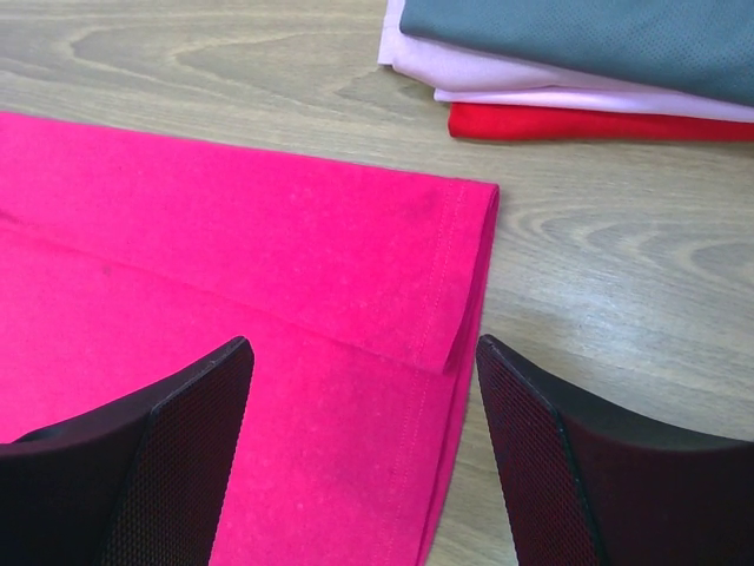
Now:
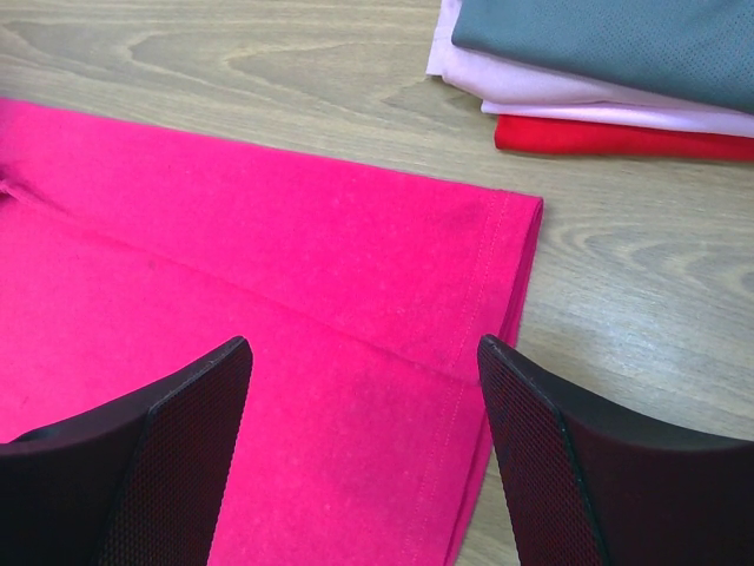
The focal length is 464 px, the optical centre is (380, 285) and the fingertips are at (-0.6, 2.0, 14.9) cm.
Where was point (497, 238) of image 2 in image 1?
[455, 227]
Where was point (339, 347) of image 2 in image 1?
[304, 344]
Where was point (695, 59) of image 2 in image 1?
[636, 41]
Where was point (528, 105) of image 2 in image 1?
[479, 92]
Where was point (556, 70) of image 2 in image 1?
[504, 55]
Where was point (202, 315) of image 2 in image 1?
[162, 319]
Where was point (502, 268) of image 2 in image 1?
[461, 256]
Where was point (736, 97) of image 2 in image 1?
[677, 77]
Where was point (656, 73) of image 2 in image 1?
[600, 56]
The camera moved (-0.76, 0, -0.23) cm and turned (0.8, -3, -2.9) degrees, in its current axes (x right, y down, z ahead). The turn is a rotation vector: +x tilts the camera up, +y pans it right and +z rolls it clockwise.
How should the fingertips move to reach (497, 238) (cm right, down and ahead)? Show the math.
In image 1: (455, 227)
Lens distortion: small
Without the rotation = (455, 227) rotated by (-0.8, 3, 2.9) degrees = (483, 238)
Parallax in x = 483 - 497 = -14 px
Pixels from centre = 483 - 380 = 103 px
Depth = (focal length * move right - pixels from centre * move ahead) / parallax = (464 * (-0.76) - 103 * (-0.23)) / (-14) = (-352.64 - (-23.69)) / (-14) = -328.95 / (-14) = 23.5 cm
Right of the camera = (x - centre x) * depth / focal length = (497 - 380) * 23.5 / 464 = 5.9 cm
Down from the camera = (y - centre y) * depth / focal length = (238 - 285) * 23.5 / 464 = -2.4 cm
From the fingertips = (right, down, depth) - fingertips = (5.9, -2.4, 23.5) - (-0.6, 2.0, 14.9) = (6.5, -4.4, 8.6) cm
Would the fingertips close on that exact spot? no
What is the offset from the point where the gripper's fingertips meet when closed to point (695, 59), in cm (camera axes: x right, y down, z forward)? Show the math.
In image 1: (636, 41)
Lens distortion: small
Without the rotation = (636, 41) rotated by (-0.8, 3, 2.9) degrees = (679, 56)
Parallax in x = 679 - 695 = -16 px
Pixels from centre = 679 - 380 = 299 px
Depth = (focal length * move right - pixels from centre * move ahead) / parallax = (464 * (-0.76) - 299 * (-0.23)) / (-16) = (-352.64 - (-68.77)) / (-16) = -283.87 / (-16) = 17.7 cm
Right of the camera ≈ 12.2 cm
Down from the camera ≈ -8.8 cm
From the fingertips = (right, down, depth) - fingertips = (12.2, -8.8, 17.7) - (-0.6, 2.0, 14.9) = (12.8, -10.8, 2.8) cm
Would the fingertips close on that exact spot? no
